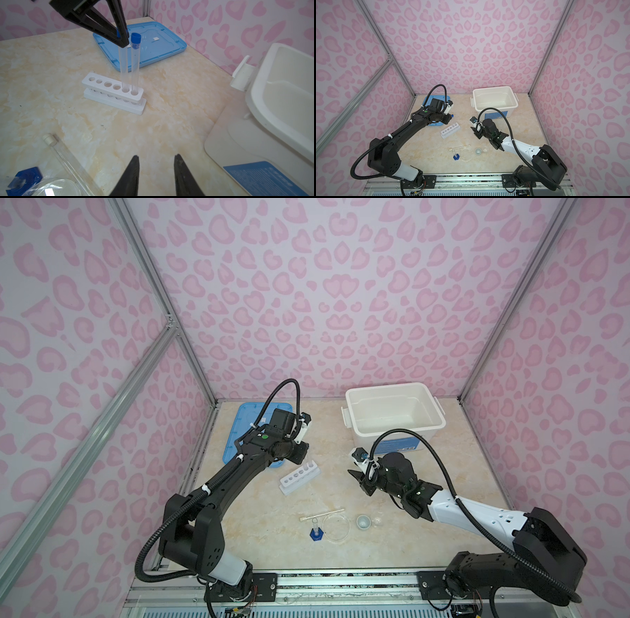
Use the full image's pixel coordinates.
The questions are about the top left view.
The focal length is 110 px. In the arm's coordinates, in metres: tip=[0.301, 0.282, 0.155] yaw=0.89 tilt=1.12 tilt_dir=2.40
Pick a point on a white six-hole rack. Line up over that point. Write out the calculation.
White six-hole rack: at (113, 91)
Where the gripper would land: (144, 175)
Offset right in the image: about -0.081 m
Offset up in the image: about 0.144 m
Image right, in the arm's axes = (cos(yaw), sin(yaw)) = (cos(0.89), sin(0.89)) = (0.629, 0.777)
Image up, in the arm's axes = (-sin(yaw), cos(yaw)) = (-0.777, 0.629)
Move = offset right * image right + offset up * image up = -0.081 * (0.629, 0.777) + 0.144 * (-0.777, 0.629) = (-0.163, 0.028) m
Target = tip + move = (0.301, 0.282) + (-0.163, 0.028) = (0.138, 0.310) m
Length of the move = sqrt((-0.163)^2 + 0.028^2) = 0.165 m
Lined up already (within 0.02 m)? 0.165 >= 0.02, so no
